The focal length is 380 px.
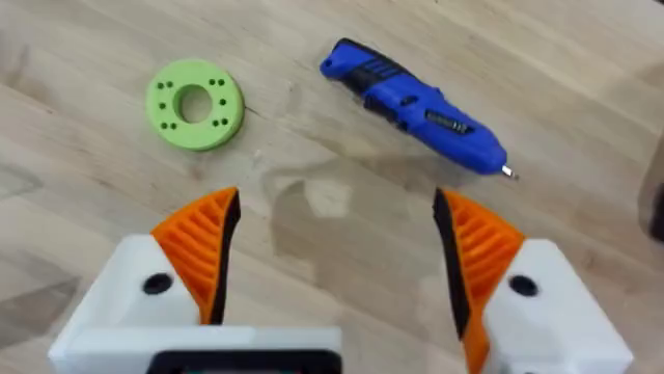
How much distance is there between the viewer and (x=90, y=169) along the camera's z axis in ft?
1.25

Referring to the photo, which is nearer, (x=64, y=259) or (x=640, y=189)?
(x=64, y=259)

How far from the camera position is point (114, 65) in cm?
37.8

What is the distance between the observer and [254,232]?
0.39 metres

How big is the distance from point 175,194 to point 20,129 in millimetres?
163

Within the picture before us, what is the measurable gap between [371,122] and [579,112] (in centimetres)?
22.9

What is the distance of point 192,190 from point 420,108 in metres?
0.24

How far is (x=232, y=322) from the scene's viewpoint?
394 mm

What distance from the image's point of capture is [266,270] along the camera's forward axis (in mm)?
395

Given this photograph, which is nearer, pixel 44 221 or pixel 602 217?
pixel 44 221

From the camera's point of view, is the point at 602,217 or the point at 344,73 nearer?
the point at 344,73

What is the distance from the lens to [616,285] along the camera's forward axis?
0.42 meters

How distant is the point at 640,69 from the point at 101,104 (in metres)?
0.57

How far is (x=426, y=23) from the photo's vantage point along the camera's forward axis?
0.40 meters

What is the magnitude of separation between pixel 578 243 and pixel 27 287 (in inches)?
22.81

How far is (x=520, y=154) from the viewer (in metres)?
0.41

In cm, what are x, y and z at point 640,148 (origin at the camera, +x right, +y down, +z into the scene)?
(33.7, -3.7, 41.9)

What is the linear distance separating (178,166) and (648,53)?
1.713 feet

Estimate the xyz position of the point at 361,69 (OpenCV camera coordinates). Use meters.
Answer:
(0.024, -0.106, 0.356)

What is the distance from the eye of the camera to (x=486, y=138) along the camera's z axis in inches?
14.14

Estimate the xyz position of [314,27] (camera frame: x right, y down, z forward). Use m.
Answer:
(-0.022, -0.159, 0.391)
